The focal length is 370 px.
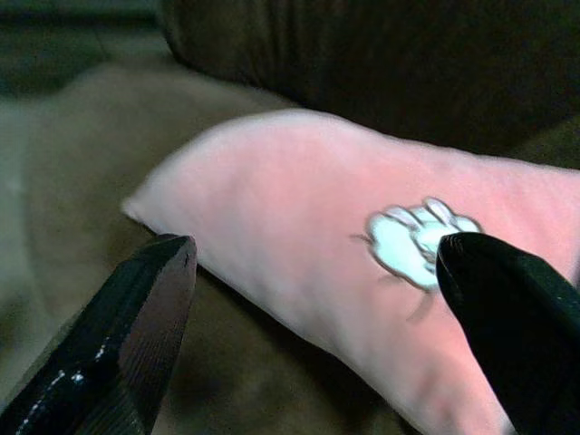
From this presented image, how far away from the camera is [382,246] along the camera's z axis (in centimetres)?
21.8

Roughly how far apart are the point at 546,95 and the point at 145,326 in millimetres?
466

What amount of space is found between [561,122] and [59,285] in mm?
538

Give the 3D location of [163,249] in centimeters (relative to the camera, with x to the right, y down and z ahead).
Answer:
(-3.0, 0.8, 8.6)

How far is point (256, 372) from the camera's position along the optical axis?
36.9cm

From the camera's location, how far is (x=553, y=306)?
6.5cm

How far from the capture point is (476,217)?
23.3 centimetres

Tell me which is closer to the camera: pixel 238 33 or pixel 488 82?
pixel 488 82

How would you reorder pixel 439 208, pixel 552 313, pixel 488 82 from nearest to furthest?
1. pixel 552 313
2. pixel 439 208
3. pixel 488 82

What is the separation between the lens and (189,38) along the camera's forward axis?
0.628 meters

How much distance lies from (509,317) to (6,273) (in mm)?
463

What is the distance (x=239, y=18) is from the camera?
0.611 metres

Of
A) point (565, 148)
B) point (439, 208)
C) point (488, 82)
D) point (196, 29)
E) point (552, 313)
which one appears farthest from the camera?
point (196, 29)

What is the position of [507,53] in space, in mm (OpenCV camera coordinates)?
(257, -190, 428)

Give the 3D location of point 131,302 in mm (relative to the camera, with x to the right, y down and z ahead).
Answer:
(-29, 16, 67)

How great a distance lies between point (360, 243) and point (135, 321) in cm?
17.2

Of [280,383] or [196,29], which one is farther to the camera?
[196,29]

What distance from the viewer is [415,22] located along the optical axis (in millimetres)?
500

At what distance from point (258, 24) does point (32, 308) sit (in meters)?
0.530

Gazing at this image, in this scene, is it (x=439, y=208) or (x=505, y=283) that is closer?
(x=505, y=283)

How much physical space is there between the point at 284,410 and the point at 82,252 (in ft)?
0.885

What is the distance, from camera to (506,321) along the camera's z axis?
0.255ft

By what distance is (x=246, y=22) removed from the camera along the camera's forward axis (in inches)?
24.26
